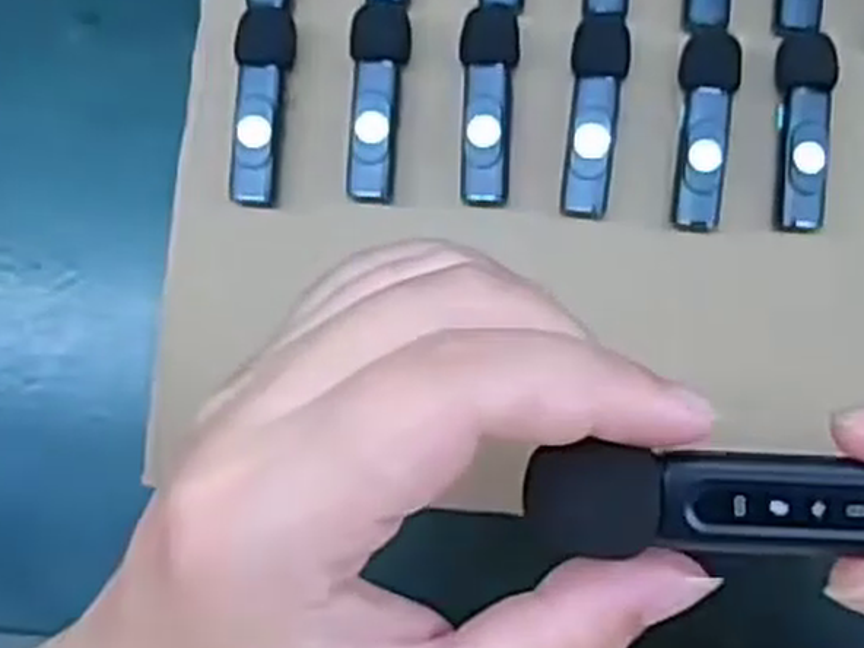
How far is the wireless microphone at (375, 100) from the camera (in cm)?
37.1
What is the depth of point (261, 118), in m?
0.365
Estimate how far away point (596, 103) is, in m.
0.363
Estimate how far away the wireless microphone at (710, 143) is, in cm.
36.7
